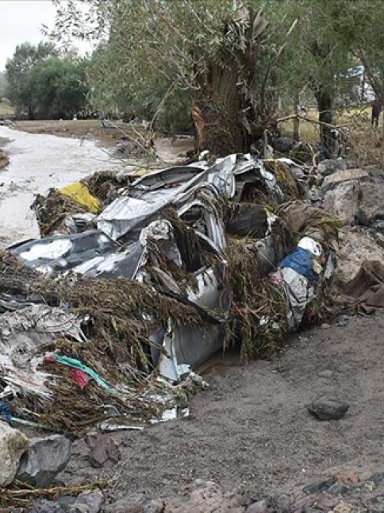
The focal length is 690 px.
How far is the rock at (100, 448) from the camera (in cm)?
452.7
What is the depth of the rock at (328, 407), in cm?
516.4
